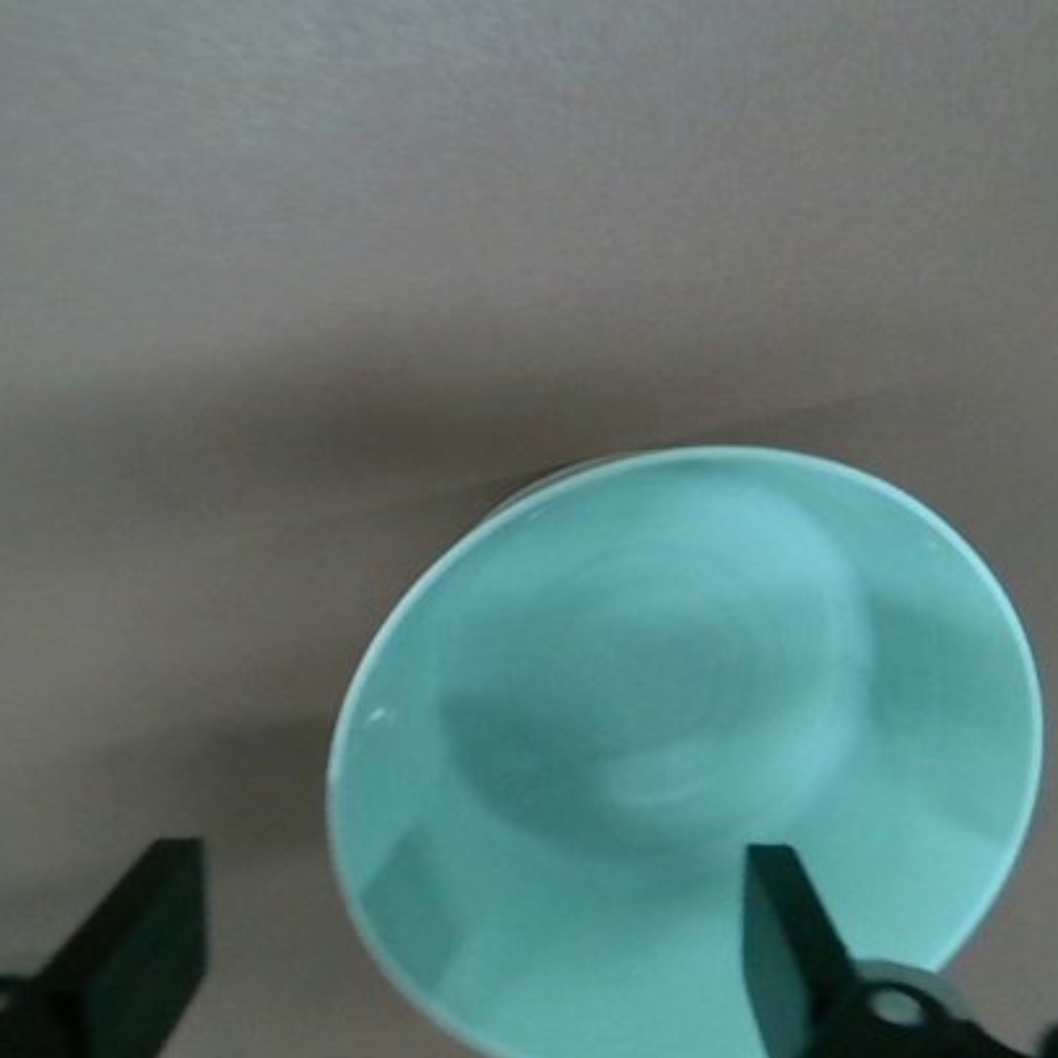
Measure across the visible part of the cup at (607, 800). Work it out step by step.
Actual span ≈ 11.7 cm
Endpoints: (364, 942), (991, 578)
Span in pixels = √((991 − 364)² + (942 − 578)²) = 725 px
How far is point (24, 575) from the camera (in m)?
0.181
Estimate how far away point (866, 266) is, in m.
0.179
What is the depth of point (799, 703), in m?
0.200
